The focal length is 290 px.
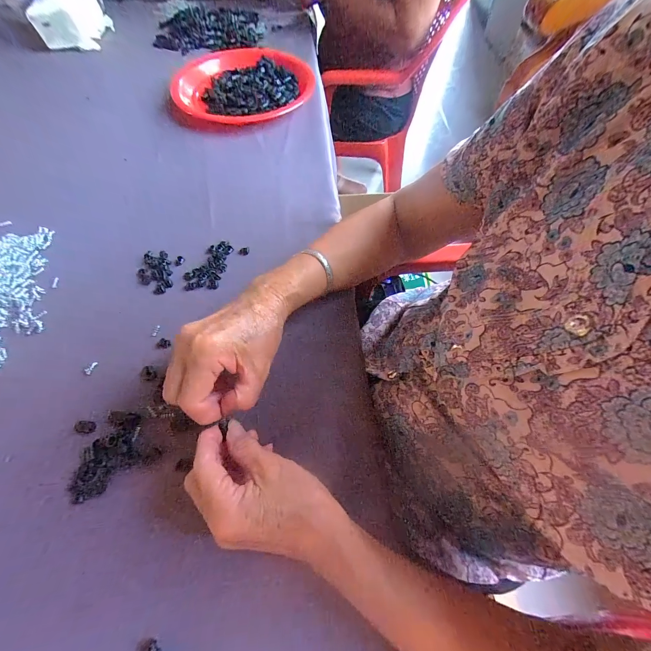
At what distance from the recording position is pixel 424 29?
0.611 metres

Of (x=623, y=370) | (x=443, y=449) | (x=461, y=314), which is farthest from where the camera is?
(x=443, y=449)

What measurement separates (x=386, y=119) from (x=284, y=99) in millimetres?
383

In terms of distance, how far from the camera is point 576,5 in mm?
792

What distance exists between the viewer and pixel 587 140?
0.172 m

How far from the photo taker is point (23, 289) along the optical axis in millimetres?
358

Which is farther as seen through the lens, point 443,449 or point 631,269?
point 443,449

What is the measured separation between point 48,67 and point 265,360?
873mm

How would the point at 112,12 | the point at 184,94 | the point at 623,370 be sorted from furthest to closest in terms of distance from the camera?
the point at 112,12, the point at 184,94, the point at 623,370

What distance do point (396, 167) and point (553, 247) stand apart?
93.0 cm

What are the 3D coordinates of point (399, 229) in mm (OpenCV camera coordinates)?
(92, -119, 362)

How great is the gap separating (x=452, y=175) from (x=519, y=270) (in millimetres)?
116

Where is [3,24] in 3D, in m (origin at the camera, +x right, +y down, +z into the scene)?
(-0.843, -0.790, 0.764)

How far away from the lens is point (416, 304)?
38.5cm

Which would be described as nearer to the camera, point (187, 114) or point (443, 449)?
point (443, 449)

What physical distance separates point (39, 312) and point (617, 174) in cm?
54.2

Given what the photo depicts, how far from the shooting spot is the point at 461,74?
1.809m

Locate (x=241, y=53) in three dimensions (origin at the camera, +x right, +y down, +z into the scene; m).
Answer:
(-0.173, -0.564, 0.604)

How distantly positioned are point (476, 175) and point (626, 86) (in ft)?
0.330

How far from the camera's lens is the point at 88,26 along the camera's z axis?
0.689 m

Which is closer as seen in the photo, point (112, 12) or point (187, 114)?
point (187, 114)

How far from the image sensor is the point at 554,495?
0.585 feet

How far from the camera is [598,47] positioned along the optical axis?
16.1cm
